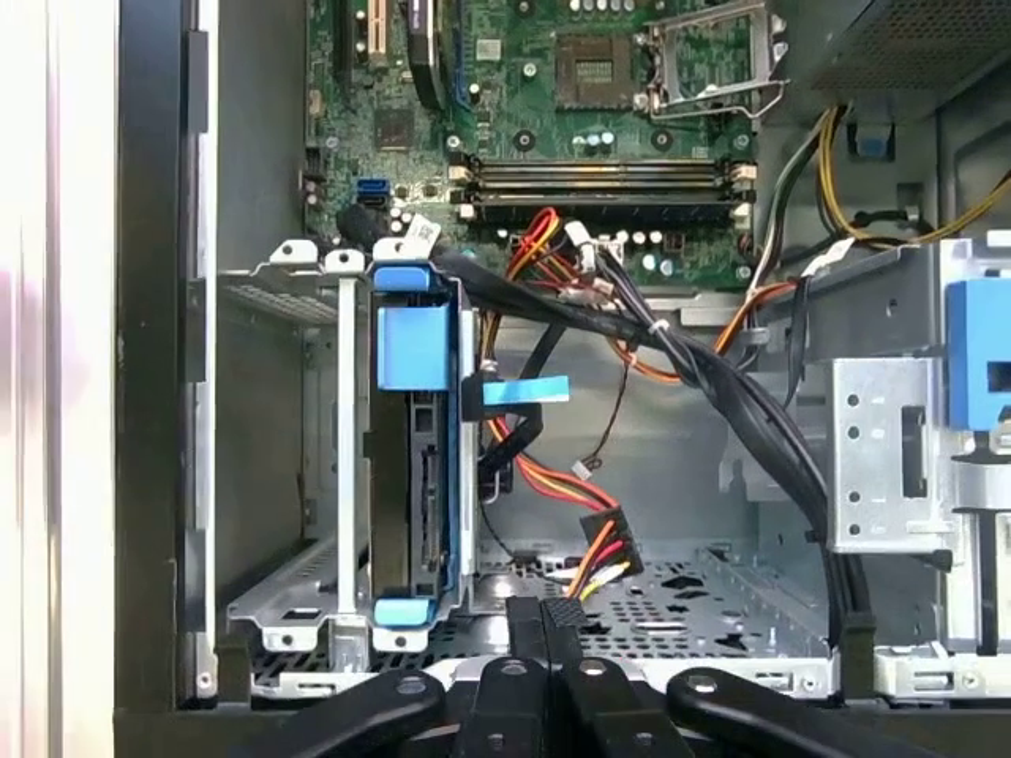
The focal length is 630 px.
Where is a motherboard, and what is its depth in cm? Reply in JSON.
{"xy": [471, 114], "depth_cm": 34.4}
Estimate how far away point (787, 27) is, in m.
0.311
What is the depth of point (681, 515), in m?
0.355
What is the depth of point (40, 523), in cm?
36.1
